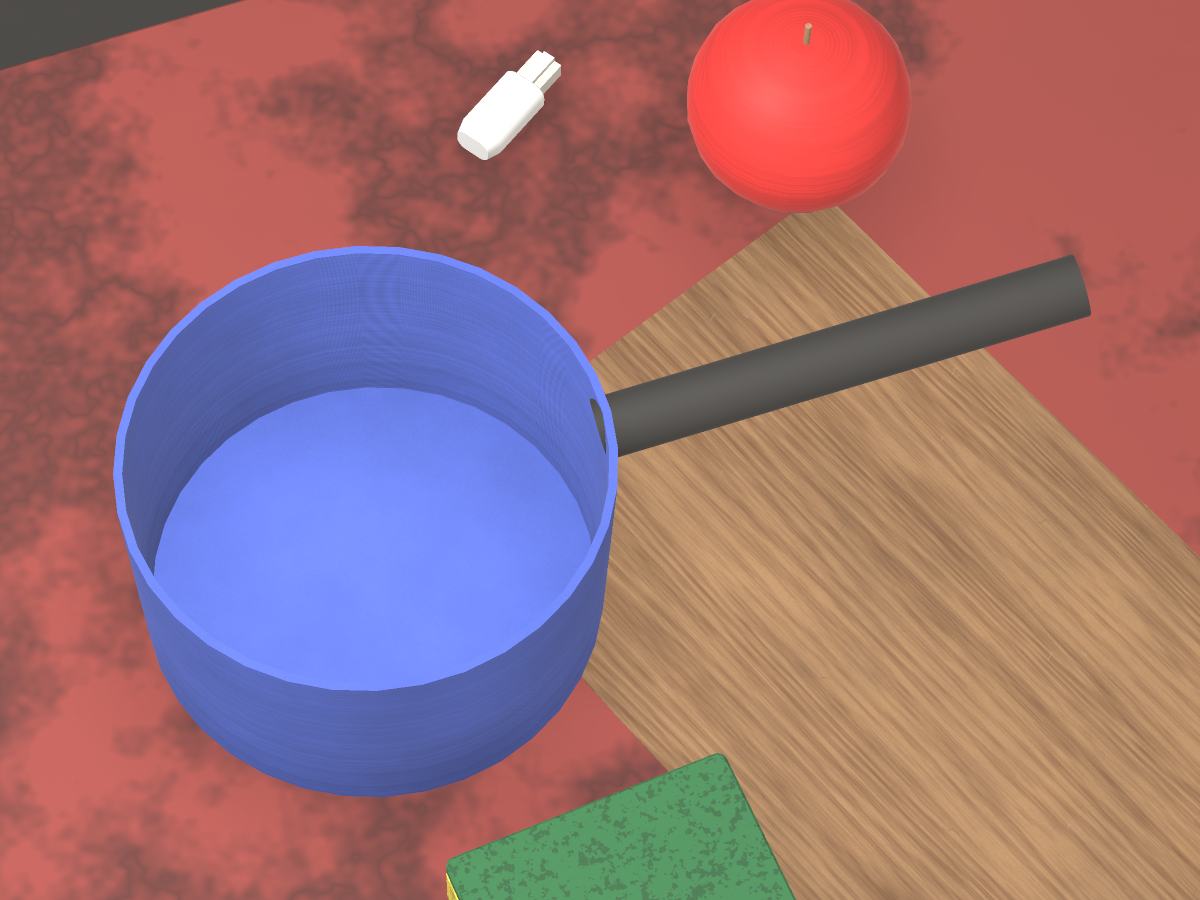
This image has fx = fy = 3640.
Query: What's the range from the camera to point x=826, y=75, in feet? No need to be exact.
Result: 4
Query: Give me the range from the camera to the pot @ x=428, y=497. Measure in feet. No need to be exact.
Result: 4
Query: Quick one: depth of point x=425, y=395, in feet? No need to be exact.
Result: 4
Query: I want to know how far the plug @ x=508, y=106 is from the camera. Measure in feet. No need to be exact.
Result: 5
